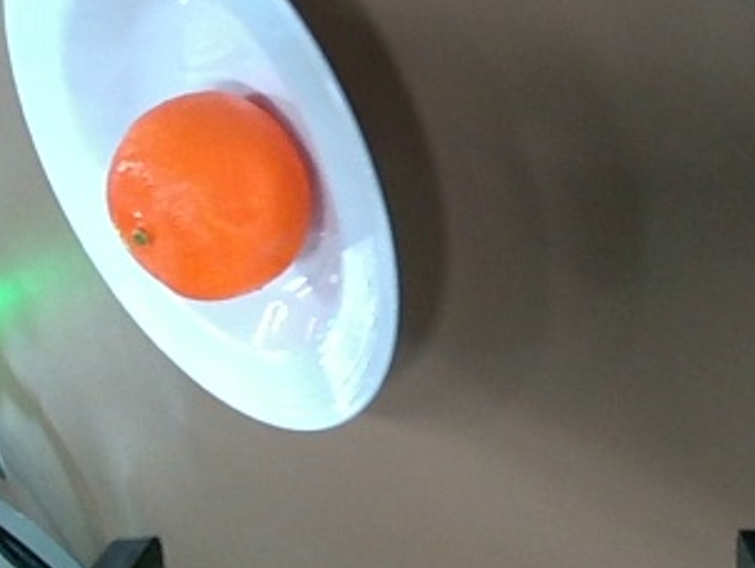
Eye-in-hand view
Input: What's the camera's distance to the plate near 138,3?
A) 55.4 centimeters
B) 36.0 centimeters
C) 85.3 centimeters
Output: B)
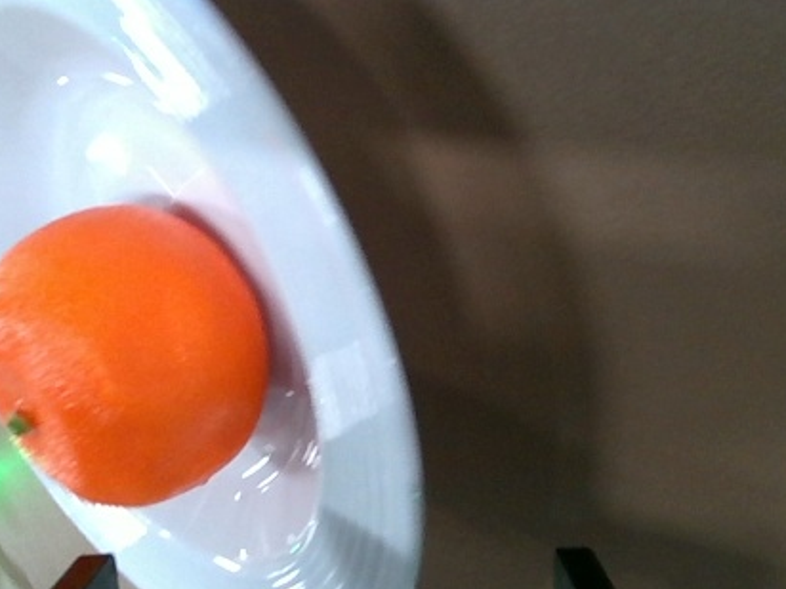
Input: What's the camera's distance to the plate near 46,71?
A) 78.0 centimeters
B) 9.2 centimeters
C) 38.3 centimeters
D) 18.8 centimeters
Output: D)
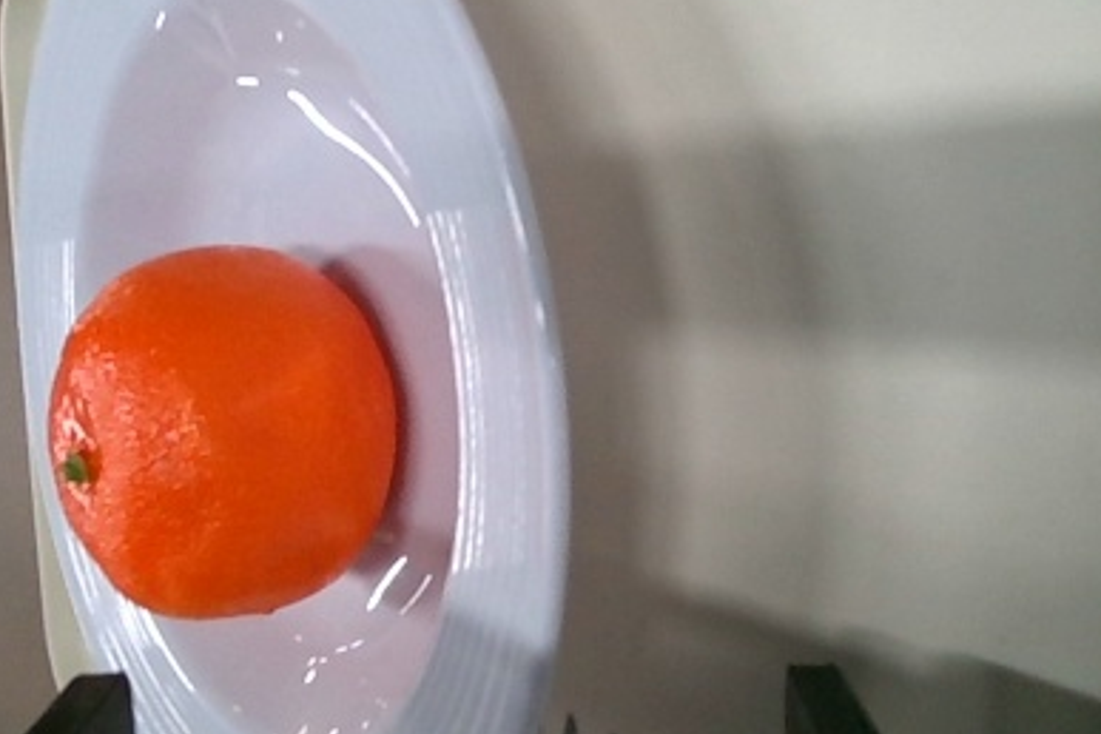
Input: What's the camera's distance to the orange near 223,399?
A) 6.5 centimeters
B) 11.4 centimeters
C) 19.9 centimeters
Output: C)
